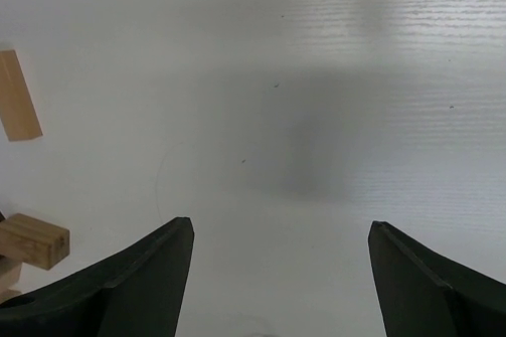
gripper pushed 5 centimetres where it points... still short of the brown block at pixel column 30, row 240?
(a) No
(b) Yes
b

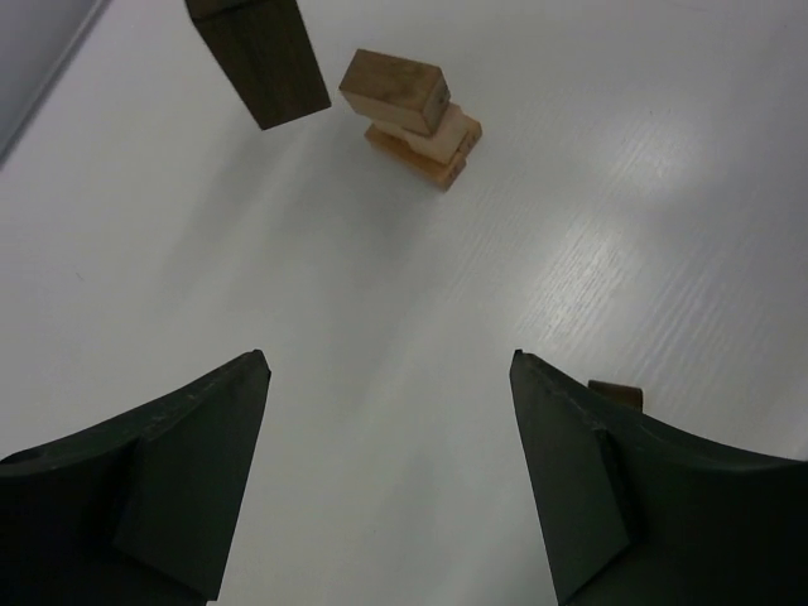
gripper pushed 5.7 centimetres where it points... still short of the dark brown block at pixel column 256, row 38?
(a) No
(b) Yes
b

